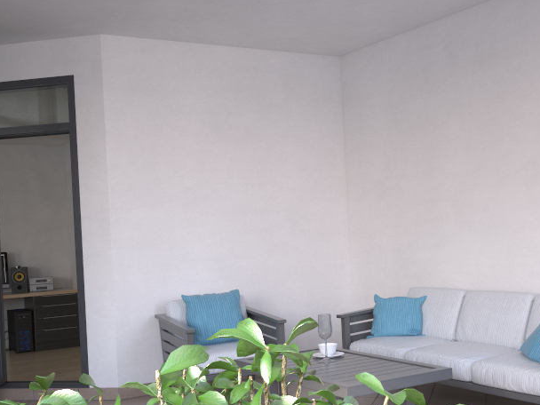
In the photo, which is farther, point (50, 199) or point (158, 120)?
point (50, 199)

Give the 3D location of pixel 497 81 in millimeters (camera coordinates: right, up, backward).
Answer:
(1675, 892, -5729)

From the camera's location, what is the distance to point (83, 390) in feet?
20.9

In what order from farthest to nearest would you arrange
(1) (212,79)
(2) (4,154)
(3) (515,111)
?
1. (2) (4,154)
2. (1) (212,79)
3. (3) (515,111)

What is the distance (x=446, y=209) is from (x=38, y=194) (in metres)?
6.48

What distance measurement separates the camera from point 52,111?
6.52 m

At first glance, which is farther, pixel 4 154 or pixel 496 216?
pixel 4 154

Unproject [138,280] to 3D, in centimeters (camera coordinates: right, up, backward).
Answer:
(-105, -63, -642)

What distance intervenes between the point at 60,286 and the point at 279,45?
5534 millimetres

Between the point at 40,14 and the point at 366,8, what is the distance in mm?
2355

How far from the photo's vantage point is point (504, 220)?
5.69 metres

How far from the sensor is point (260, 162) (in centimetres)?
702

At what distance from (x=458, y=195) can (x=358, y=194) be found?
1.35 m

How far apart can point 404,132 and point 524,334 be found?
7.16 feet

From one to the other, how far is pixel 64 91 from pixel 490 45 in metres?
3.37

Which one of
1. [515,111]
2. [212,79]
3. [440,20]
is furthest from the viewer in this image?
[212,79]

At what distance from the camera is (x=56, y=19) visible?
5.93 m

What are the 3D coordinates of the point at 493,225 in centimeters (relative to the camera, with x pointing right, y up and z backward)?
(167, -17, -579)

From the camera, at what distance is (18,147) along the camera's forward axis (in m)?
10.8

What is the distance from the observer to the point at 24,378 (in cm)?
816

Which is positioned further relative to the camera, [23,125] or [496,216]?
[23,125]

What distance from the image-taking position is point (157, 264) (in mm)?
6502

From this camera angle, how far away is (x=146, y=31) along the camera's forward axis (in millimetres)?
6354
